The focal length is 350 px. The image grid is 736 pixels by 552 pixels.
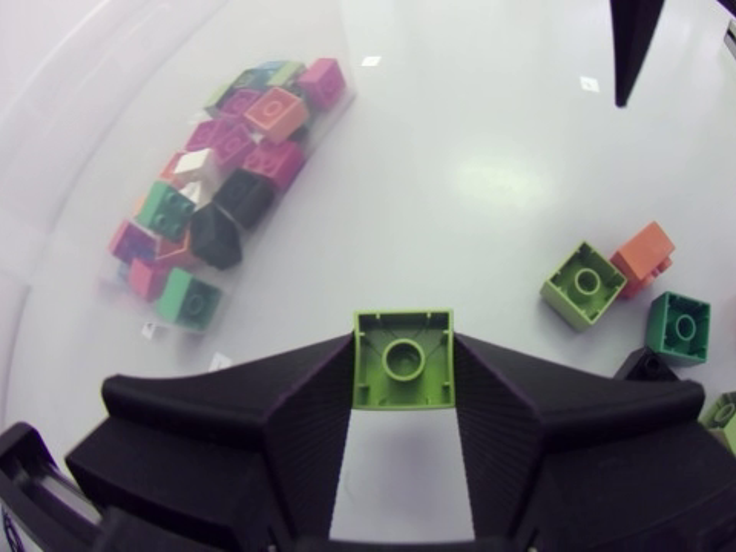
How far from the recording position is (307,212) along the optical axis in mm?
226

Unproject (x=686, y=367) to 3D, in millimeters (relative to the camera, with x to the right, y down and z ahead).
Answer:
(164, 53, 121)

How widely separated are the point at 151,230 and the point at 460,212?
0.552ft

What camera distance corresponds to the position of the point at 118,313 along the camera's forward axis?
0.820ft

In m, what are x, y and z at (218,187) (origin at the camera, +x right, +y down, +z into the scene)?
(-0.084, -0.047, 0.176)

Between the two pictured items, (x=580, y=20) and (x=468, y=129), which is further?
(x=580, y=20)

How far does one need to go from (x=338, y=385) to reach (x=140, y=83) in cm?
13.8

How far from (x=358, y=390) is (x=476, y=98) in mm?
223

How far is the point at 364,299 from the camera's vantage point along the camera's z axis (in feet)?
0.630

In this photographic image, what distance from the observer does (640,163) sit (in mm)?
171

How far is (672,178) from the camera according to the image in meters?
0.159

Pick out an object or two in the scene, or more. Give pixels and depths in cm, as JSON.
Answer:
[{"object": "lime green brick", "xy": [404, 361], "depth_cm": 10.7}]

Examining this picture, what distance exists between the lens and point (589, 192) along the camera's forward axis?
6.91 inches

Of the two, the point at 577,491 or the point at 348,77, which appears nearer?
the point at 577,491

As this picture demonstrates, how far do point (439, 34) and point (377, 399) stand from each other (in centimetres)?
32.4

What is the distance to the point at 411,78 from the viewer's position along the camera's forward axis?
0.828 feet

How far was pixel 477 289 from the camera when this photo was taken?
17.6 centimetres

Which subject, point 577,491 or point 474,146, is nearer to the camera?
point 577,491
